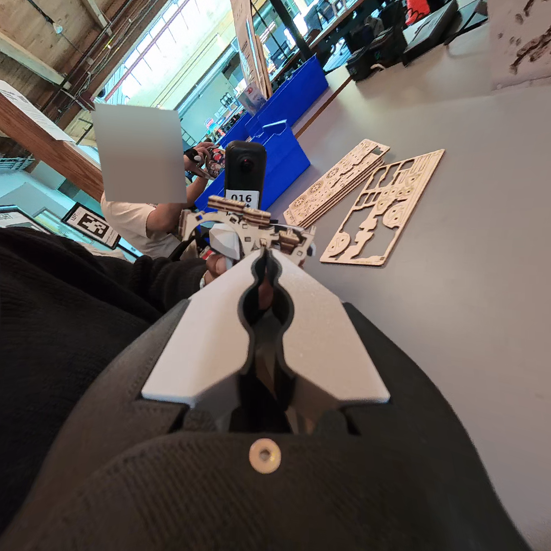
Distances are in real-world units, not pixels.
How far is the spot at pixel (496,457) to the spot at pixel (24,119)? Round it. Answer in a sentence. The actual distance between the spot at pixel (496,457) and the spot at pixel (24,119) is close to 7 ft.
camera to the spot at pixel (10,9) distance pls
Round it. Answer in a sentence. The spot at pixel (10,9) lies at roughly 10 ft from the camera.
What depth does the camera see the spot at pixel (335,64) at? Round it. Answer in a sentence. From where the picture was taken, the spot at pixel (335,64) is about 13 ft away.
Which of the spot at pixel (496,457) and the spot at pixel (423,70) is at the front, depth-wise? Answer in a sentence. Of the spot at pixel (496,457) and the spot at pixel (423,70), the one in front from the camera's view is the spot at pixel (496,457).
